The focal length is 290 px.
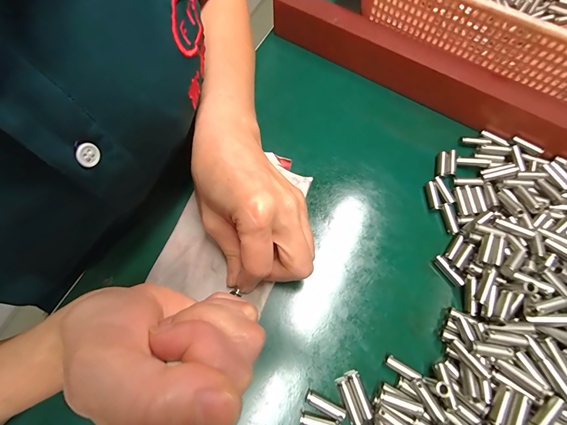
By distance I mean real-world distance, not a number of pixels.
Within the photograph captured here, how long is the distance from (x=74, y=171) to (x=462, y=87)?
0.927 ft

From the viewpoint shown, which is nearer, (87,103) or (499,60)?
(87,103)

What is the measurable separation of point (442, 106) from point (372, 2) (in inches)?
4.77

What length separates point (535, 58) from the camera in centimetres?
23.6

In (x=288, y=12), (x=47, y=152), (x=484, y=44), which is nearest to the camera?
(x=47, y=152)

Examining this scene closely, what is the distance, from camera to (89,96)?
12.0cm

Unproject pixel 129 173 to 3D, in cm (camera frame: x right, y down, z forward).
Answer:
(-8.2, -2.1, 15.4)

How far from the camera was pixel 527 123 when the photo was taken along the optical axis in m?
0.238

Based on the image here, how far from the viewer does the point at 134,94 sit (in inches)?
5.29

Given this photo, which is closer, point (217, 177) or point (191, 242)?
point (217, 177)

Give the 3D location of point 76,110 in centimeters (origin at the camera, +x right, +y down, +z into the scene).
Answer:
(-8.5, -4.2, 11.8)

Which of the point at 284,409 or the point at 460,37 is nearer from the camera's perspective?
the point at 284,409

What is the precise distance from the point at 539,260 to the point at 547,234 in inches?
1.07

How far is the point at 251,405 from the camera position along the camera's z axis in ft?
0.598

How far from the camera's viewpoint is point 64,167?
121mm

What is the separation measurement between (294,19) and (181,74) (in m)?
0.185

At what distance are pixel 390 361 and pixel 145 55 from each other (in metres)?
0.222

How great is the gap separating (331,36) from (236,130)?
159mm

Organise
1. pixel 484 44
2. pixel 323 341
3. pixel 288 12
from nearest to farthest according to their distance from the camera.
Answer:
pixel 323 341 → pixel 484 44 → pixel 288 12

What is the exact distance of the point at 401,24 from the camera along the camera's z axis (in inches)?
10.89

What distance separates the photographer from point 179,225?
0.726 ft

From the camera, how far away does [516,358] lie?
0.174 meters

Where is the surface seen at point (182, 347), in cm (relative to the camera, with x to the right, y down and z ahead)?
(-3.5, 4.6, 9.9)
